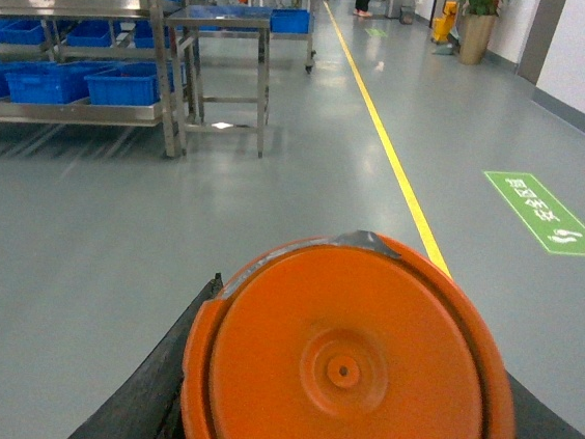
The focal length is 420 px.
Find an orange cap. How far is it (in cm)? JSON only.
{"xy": [347, 350], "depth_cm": 6.4}
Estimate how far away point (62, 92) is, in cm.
225.4
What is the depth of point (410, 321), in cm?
6.4
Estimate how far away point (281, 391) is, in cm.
6.3
